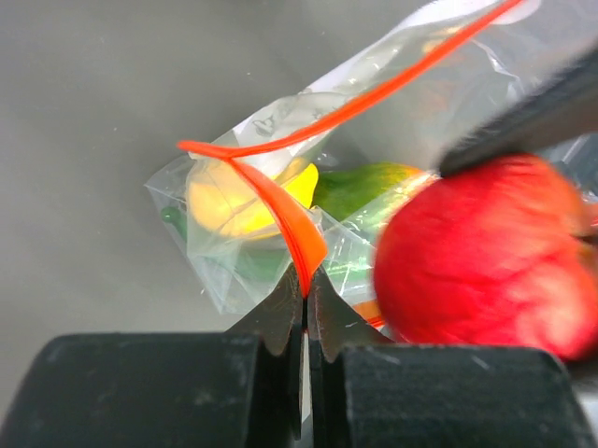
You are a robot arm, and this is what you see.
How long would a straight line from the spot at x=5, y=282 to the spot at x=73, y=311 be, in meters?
About 0.044 m.
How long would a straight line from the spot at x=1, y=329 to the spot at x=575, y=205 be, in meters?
About 0.310 m.
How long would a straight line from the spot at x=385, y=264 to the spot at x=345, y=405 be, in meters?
About 0.078 m.
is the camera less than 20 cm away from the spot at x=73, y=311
No
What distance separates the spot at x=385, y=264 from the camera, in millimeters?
I'd estimate 110 mm.
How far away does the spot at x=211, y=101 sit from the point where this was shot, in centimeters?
27.6 cm, roughly.
